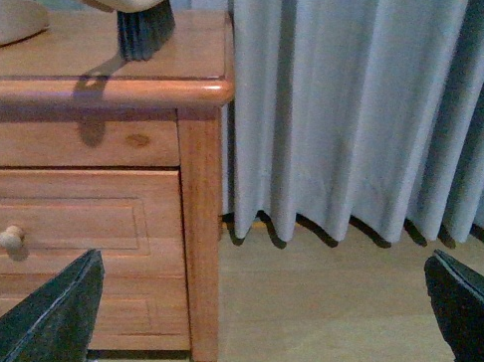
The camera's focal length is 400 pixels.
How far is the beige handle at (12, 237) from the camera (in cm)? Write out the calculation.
Real size ≈ 2.5 cm
Endpoints: (4, 246), (21, 230)
Apparent size = sqrt((21 - 4)^2 + (246 - 230)^2) = 23 px
Depth = focal length * real size / apparent size = 400 * 2.5 / 23 = 43.5 cm
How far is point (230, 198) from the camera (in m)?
0.907
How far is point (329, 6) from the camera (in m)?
0.691
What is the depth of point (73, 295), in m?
0.084
